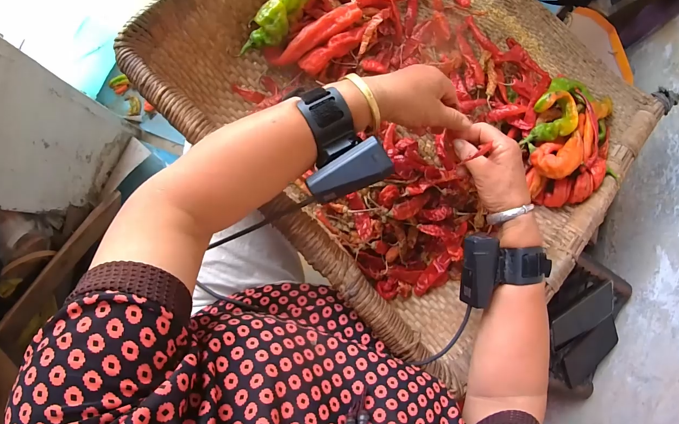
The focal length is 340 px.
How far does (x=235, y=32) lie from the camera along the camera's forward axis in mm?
368

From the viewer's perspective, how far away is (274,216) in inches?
12.31

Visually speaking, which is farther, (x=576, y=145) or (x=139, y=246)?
(x=576, y=145)

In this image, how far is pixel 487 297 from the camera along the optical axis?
0.991 feet

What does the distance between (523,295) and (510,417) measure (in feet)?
0.393

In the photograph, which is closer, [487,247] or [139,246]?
[139,246]

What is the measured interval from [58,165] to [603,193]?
946mm

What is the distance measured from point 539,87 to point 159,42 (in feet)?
1.563

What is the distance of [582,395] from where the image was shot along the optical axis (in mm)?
463

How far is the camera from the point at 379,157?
264mm

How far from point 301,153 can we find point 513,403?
31.2cm

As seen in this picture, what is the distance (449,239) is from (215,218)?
0.269m

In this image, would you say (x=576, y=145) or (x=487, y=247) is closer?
(x=487, y=247)

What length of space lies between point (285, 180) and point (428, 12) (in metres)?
0.367

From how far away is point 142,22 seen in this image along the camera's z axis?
266mm

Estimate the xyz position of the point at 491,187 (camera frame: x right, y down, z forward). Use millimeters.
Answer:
(147, -23, 299)

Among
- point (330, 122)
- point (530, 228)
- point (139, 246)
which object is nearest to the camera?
point (139, 246)

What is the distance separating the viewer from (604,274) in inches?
18.59

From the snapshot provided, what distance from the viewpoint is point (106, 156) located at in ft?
2.135

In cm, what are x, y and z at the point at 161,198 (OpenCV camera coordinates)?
(-12.5, -0.9, 21.3)

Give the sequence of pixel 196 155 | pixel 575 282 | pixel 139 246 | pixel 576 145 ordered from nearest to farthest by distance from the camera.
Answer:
pixel 139 246, pixel 196 155, pixel 576 145, pixel 575 282

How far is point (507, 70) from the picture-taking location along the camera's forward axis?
1.433 ft

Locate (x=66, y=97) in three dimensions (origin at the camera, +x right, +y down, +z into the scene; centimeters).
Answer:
(-50.7, -21.8, 44.5)
